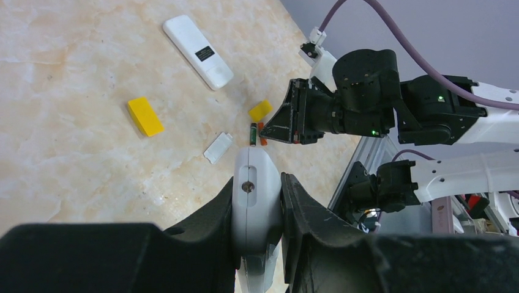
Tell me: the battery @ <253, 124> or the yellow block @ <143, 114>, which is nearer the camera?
The yellow block

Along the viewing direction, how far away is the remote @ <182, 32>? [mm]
Around 428 millimeters

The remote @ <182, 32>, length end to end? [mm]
Around 134 millimeters

